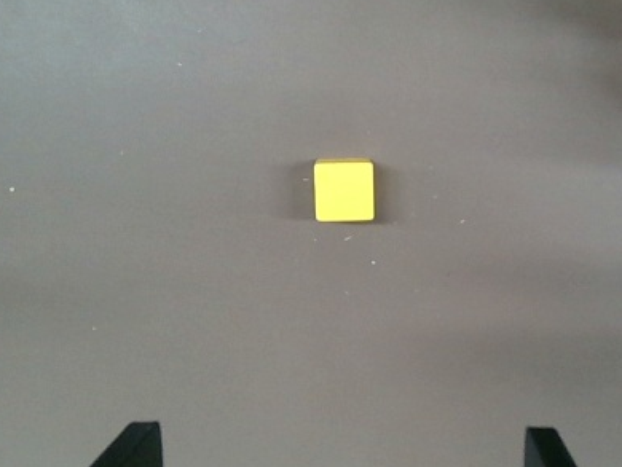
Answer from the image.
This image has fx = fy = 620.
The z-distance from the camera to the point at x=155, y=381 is 24.6 inches.
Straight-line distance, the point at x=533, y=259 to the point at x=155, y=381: 15.1 inches.
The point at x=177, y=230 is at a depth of 23.2 inches.
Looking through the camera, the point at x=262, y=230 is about 23.0 inches away.
